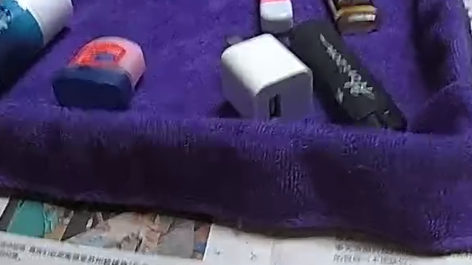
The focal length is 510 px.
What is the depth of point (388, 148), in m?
0.147
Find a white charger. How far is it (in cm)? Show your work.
Location: (265, 82)
Opposite edges: (222, 77), (311, 77)
Span in pixels = 311 − 222 = 89 px
Actual span ≈ 3.4 cm
Distance = focal length × actual span / span in pixels = 510 × 3.4 / 89 = 19.5 cm
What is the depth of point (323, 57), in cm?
21.0
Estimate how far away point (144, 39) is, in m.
0.246
